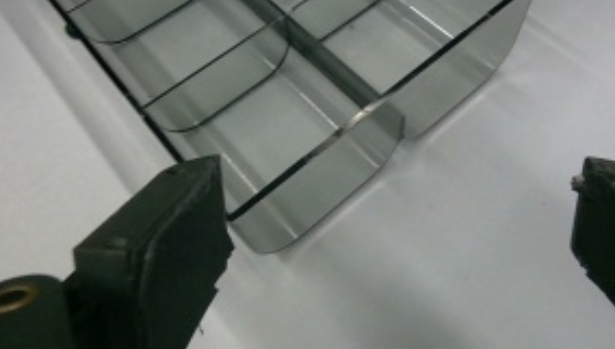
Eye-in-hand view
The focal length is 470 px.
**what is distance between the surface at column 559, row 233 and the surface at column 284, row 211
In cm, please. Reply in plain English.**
9.1 cm

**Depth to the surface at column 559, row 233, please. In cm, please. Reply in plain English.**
Estimated at 14.8 cm.

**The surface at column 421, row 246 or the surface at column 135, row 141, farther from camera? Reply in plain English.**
The surface at column 135, row 141, I'd say.

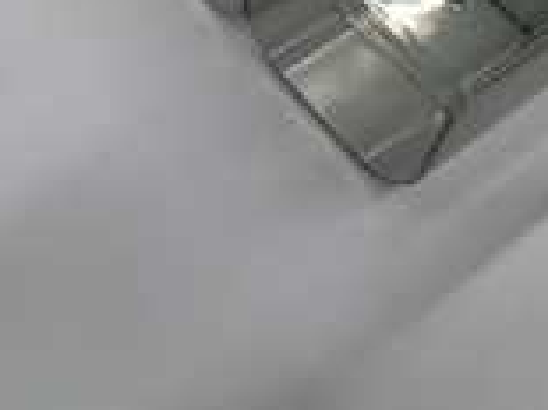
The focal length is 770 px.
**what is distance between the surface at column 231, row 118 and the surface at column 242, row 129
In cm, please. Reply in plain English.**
0.4 cm

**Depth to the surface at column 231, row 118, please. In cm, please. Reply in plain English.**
Estimated at 19.3 cm.

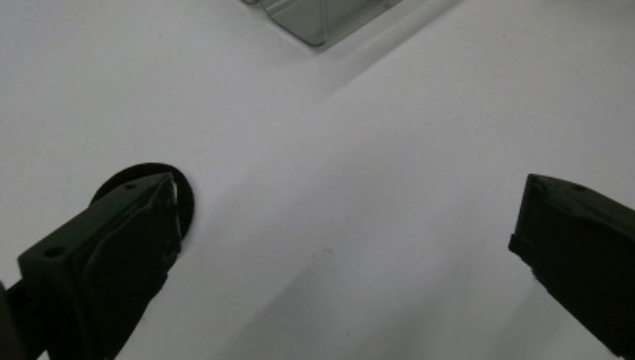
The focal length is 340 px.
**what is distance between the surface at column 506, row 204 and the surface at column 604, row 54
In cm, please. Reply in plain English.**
11.8 cm

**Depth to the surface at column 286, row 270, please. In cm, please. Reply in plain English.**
Estimated at 13.5 cm.

